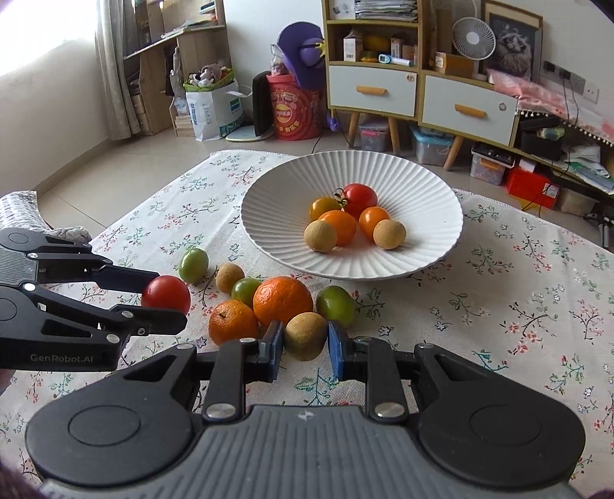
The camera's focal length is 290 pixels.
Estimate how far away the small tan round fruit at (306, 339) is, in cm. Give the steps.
Real size: about 2.4 cm
Edges: (306, 312), (306, 361)
Size in pixels = 361 - 312 = 49 px
Depth = focal length * real size / size in pixels = 290 * 2.4 / 49 = 14.2 cm
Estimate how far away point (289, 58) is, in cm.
99.4
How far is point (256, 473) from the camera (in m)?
0.037
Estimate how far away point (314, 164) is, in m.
0.322
